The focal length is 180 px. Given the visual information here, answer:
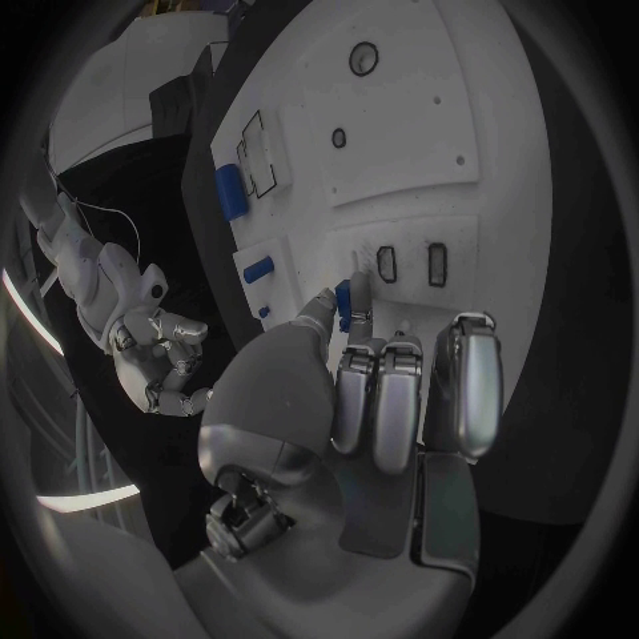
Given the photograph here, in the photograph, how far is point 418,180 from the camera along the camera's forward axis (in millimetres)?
82

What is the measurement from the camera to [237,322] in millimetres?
483

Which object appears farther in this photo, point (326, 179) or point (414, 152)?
point (326, 179)

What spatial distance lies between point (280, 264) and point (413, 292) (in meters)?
0.144

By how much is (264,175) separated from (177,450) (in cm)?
132.5

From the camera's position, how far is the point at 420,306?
4.83 inches

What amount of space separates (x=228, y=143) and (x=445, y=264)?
28.4 centimetres

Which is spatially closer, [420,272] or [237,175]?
[420,272]

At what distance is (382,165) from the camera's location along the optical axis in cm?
9.2

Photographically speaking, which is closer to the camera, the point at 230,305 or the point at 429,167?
the point at 429,167

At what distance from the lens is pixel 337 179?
0.116 m

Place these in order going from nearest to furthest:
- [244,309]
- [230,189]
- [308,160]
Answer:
1. [308,160]
2. [230,189]
3. [244,309]

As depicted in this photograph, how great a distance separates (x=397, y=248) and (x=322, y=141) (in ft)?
0.274

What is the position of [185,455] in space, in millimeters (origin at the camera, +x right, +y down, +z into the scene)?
(-849, 687, 807)

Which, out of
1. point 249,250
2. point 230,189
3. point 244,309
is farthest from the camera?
point 244,309

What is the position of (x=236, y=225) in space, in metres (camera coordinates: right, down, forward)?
(-0.137, -0.122, 0.257)

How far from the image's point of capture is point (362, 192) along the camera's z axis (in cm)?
10.9

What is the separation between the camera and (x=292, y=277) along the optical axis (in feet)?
0.665

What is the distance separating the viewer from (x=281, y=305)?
0.233 m

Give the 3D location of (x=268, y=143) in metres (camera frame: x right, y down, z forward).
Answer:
(-0.047, -0.128, 0.128)

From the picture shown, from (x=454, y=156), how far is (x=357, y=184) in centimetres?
6.4

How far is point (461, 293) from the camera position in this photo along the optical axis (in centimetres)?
9.1

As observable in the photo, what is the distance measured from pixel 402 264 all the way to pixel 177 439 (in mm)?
1357
